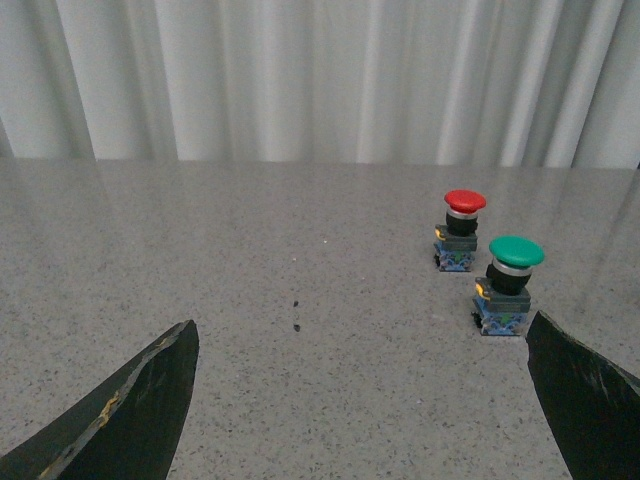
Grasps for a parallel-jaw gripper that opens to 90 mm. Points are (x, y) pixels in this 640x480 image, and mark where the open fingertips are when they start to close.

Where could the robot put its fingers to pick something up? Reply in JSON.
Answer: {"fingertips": [[468, 269], [549, 291]]}

